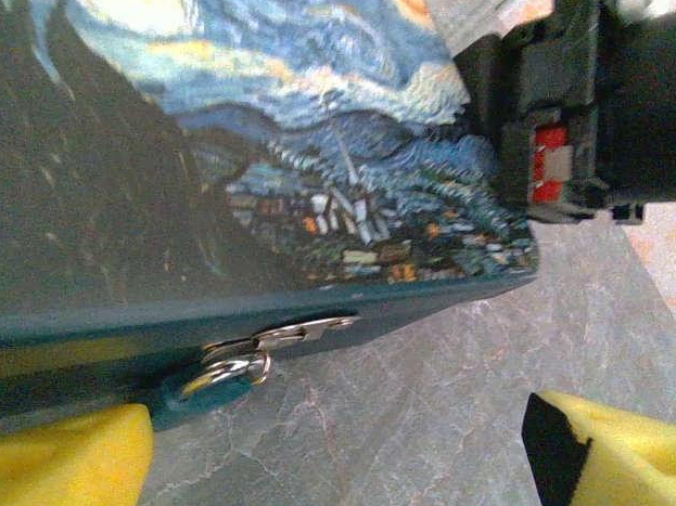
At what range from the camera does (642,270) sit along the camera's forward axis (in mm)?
465

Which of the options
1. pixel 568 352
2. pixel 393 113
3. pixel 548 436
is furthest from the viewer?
pixel 568 352

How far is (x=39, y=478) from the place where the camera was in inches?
2.40

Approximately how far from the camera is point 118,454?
3.17 inches

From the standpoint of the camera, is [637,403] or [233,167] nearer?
[233,167]

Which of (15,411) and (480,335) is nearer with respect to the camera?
(15,411)

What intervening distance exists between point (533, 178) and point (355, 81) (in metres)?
0.056

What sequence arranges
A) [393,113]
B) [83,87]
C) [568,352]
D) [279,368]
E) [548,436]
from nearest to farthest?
1. [83,87]
2. [548,436]
3. [393,113]
4. [279,368]
5. [568,352]

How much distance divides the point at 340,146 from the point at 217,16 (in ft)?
0.111

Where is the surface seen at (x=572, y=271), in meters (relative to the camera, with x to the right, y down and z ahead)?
(0.186, 0.015, 0.340)

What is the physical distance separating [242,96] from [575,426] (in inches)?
3.27

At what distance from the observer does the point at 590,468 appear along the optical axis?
2.78 inches

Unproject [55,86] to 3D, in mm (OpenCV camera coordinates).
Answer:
(-37, -22, 55)

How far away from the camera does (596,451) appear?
0.069 metres

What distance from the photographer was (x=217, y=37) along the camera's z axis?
0.258 ft

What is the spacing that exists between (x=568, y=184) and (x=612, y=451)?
7.3 centimetres

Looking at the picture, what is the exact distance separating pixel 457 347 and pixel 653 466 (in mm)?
145

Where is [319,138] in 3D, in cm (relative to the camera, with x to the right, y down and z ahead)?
(-0.4, -2.3, 8.6)

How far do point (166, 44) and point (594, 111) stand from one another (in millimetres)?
104

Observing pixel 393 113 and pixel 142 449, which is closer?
pixel 142 449

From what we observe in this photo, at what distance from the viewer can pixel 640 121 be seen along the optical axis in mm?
117

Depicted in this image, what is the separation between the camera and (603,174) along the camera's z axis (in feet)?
0.410

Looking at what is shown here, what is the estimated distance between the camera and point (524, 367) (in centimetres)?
23.7
